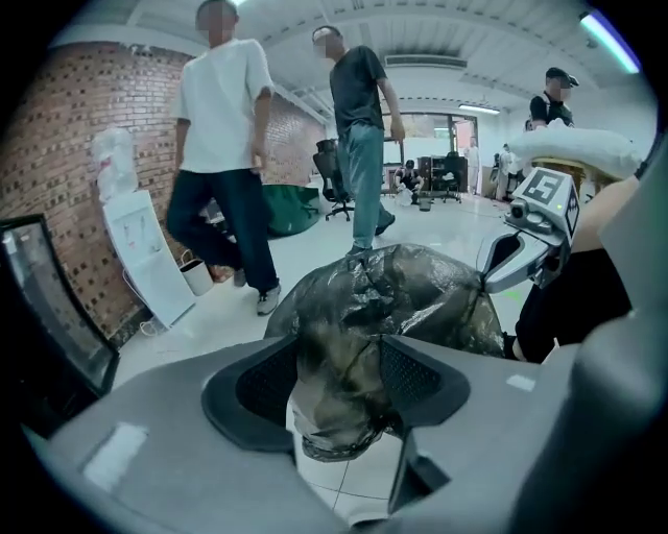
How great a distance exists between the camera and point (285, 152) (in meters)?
2.45

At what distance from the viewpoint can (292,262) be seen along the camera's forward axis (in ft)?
4.28

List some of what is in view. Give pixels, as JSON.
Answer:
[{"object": "bag", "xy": [402, 296]}]

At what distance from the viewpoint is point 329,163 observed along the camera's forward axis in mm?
1913

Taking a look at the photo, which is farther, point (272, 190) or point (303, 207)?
point (303, 207)

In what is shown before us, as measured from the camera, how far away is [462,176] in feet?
9.38

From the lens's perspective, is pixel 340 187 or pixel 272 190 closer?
pixel 272 190

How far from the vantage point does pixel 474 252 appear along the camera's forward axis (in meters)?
1.08

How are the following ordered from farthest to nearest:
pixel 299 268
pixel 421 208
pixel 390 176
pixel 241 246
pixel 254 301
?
pixel 390 176
pixel 421 208
pixel 299 268
pixel 254 301
pixel 241 246

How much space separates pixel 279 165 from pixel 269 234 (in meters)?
1.27

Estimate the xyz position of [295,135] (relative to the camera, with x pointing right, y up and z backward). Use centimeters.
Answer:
(-84.9, 262.3, -269.7)

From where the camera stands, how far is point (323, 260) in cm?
126.8

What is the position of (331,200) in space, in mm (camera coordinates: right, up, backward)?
(-83, 914, -2281)

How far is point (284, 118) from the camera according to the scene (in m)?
2.26

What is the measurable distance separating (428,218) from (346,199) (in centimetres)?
124.8

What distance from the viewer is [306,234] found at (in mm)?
1955

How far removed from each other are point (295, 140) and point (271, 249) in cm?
260.8

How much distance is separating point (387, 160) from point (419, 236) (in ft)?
13.16
